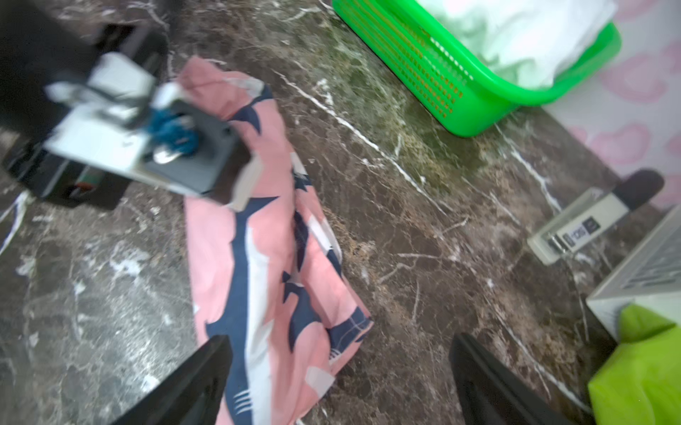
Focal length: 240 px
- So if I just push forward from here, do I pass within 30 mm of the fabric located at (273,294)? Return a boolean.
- false
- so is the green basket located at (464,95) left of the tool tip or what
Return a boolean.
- false
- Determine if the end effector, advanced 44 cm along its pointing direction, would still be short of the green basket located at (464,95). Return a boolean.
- false
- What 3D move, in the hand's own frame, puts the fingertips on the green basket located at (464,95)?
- Using the gripper's own axes, the move from the fingertips to the green basket located at (464,95) is 13.6 cm to the right, 8.0 cm up and 22.6 cm forward.
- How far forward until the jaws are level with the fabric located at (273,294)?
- The forward distance from the fingertips along the approach axis to the fabric located at (273,294) is 5.3 cm.
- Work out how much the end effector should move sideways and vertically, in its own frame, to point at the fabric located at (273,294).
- To center the fabric located at (273,294) on the tool axis, the gripper moves 4.3 cm to the left and 2.5 cm down.
